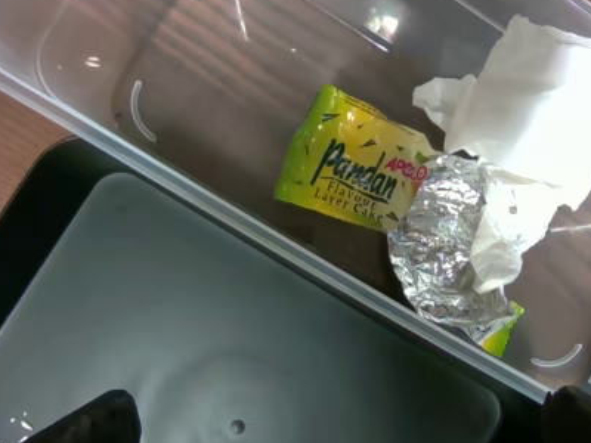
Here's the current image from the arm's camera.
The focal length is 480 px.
**Question:** Do I correct left or right to get aligned with the napkin at (540, 87)?
**Answer:** right

**Question:** Relative to the hand, does the black tray at (237, 346) fall on the left or right?
**Answer:** left

**Question:** How far in the gripper's pointing direction does the black tray at (237, 346) lie beyond the fingertips?
**Answer:** 125 mm

